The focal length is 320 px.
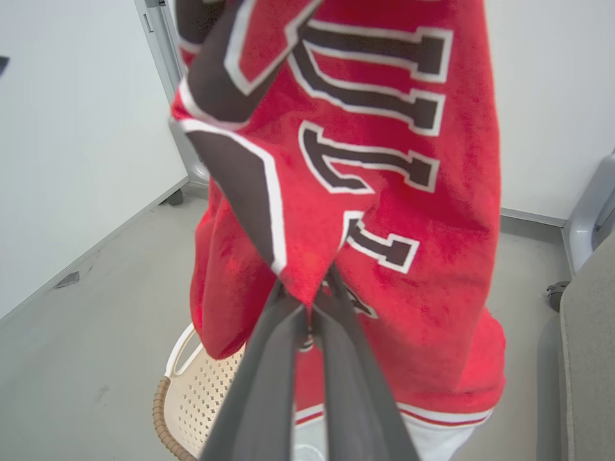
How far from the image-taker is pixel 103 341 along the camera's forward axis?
56.8 centimetres

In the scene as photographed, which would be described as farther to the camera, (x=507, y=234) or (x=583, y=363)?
(x=507, y=234)

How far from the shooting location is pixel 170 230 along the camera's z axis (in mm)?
807

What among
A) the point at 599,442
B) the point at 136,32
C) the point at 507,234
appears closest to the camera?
the point at 599,442

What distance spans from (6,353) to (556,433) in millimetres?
910

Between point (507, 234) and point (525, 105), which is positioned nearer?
point (525, 105)

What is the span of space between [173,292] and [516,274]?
69.7 centimetres

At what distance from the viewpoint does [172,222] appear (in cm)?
83.2

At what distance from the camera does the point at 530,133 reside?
1.870 ft

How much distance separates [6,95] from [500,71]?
80.6 cm

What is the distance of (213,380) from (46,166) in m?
0.479

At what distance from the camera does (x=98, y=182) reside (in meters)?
0.631

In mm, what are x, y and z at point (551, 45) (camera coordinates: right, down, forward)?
(381, -289, 483)

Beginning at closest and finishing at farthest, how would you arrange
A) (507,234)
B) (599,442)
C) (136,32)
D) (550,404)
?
(599,442) < (550,404) < (136,32) < (507,234)

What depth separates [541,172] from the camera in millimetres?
603

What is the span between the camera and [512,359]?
1.643 ft

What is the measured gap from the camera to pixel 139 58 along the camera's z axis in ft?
2.086

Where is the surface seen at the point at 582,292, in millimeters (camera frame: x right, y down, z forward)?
(351, 79, 401)

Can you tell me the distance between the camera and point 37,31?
0.469 m

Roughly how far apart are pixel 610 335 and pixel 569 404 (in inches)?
3.78

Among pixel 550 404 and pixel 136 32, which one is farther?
pixel 136 32

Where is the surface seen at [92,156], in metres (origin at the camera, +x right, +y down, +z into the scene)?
(-0.430, -0.148, 0.608)

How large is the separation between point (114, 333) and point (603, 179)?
36.82 inches
